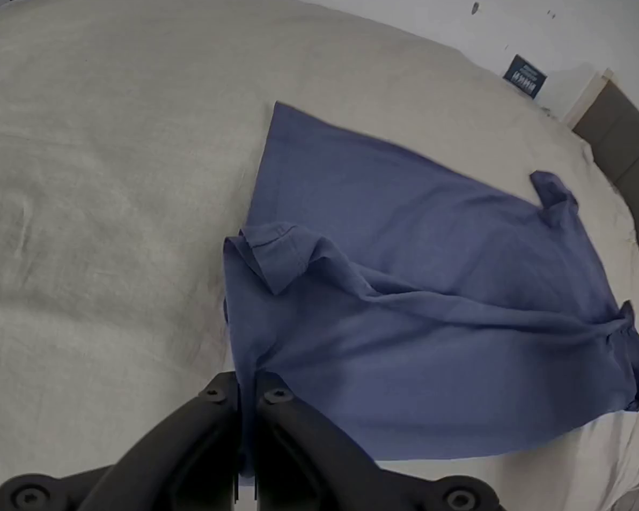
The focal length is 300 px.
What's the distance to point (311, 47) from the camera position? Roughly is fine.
About 44 cm.
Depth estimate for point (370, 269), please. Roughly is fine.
It's roughly 22 cm from the lens.
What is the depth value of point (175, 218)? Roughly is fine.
Estimated at 22 cm.
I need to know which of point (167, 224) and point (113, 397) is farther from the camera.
The more distant is point (167, 224).
